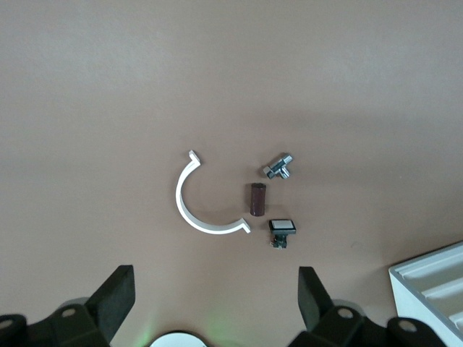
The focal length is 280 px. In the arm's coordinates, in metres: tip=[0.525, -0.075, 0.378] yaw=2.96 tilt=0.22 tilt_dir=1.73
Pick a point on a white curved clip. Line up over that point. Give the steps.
White curved clip: at (213, 229)
Where the gripper would land: (213, 151)
Gap right in the picture ≈ -0.005 m
Gap up in the picture ≈ -0.160 m
Picture right, in the arm's axes = (cos(yaw), sin(yaw)) = (cos(2.96), sin(2.96)) = (-0.984, 0.181)
Picture up, in the arm's axes = (-sin(yaw), cos(yaw)) = (-0.181, -0.984)
Move = gap right · picture right + gap up · picture up = -0.005 · (-0.984, 0.181) + (-0.160) · (-0.181, -0.984) = (0.034, 0.157) m
Target = tip + move = (0.525, -0.075) + (0.034, 0.157) = (0.559, 0.082) m
Distance to move = √(0.034² + 0.157²) = 0.161 m
Lined up already (within 0.02 m)? 0.161 ≥ 0.02, so no
